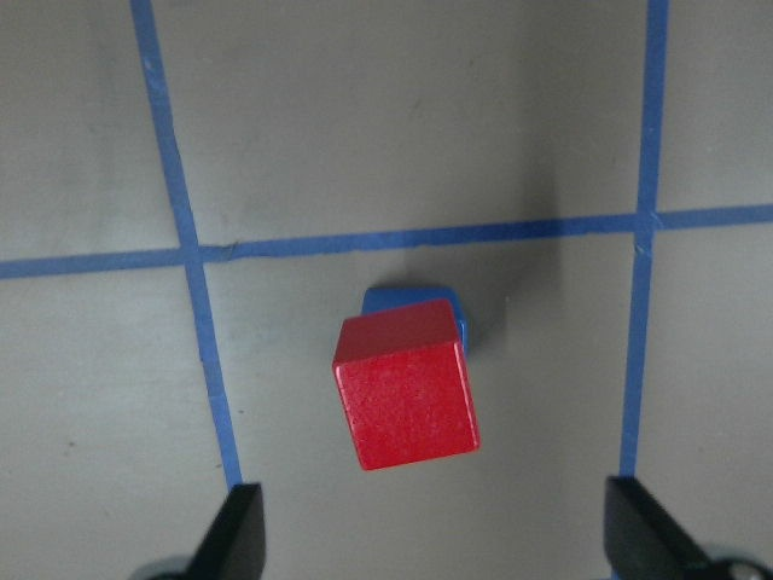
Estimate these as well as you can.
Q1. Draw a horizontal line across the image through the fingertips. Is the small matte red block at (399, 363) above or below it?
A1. above

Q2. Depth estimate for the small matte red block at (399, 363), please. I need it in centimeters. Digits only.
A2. 21.1

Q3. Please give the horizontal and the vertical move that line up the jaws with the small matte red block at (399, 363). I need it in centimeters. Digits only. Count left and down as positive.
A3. [0.8, -2.4]

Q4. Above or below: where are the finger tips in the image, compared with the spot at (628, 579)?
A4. above

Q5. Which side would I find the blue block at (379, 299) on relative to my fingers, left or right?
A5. left

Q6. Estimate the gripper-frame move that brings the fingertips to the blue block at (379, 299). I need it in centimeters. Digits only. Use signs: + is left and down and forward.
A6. [1.7, -3.8, 13.4]

